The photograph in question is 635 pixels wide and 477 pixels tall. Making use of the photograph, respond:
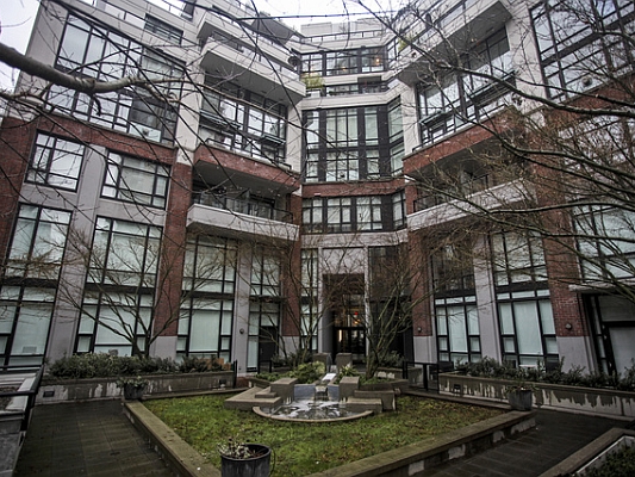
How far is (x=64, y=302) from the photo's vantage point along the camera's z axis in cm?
1512

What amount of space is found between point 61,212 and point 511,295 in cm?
2048

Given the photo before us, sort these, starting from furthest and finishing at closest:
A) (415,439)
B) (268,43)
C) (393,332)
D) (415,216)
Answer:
(268,43) → (415,216) → (393,332) → (415,439)

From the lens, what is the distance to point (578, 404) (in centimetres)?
1004

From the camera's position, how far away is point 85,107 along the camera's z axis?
18.5m

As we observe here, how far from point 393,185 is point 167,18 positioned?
16.8m

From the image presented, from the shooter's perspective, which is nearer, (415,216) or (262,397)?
(262,397)

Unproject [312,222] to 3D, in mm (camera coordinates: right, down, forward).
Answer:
(-287, -1062, 23296)

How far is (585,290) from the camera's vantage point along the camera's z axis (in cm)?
1234

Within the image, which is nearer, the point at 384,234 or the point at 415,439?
the point at 415,439

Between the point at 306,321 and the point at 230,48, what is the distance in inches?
661

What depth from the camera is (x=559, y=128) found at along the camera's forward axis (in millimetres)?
7537

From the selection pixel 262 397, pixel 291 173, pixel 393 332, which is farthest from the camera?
pixel 393 332

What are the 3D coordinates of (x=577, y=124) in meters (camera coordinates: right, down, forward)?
(5.69, -2.50, 7.65)

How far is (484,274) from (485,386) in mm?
6110

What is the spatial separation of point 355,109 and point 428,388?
19308 millimetres

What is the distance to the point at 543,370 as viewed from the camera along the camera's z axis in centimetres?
1251

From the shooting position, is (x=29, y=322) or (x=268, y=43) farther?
(x=268, y=43)

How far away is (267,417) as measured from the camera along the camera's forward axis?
334 inches

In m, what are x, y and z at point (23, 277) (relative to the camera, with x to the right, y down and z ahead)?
(-10.93, 1.43, 13.53)

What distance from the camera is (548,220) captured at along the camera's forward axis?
897 centimetres

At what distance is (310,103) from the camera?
26237 millimetres

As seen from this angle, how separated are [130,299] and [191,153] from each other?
840cm
